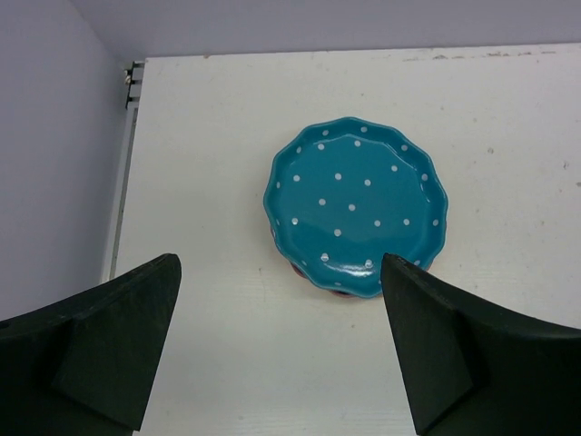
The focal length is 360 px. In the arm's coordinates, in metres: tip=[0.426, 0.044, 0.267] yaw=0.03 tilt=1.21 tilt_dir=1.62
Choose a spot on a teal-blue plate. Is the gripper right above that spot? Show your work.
Teal-blue plate: at (356, 194)
Where the gripper would land: (301, 312)
Gap right in the picture ≈ 0.062 m
Gap up in the picture ≈ 0.119 m
Picture right, in the arm's axes = (cos(yaw), sin(yaw)) = (cos(0.03), sin(0.03)) = (1.000, 0.030)
Picture up, in the arm's axes = (-sin(yaw), cos(yaw)) = (-0.030, 1.000)
Move = gap right × picture right + gap up × picture up = 0.062 × (1.000, 0.030) + 0.119 × (-0.030, 1.000) = (0.058, 0.121) m
Target = tip + move = (0.426, 0.044) + (0.058, 0.121) = (0.484, 0.165) m
Distance to move = √(0.058² + 0.121²) = 0.134 m
Lined up (within 0.02 m)? 0.134 ≥ 0.02, so no
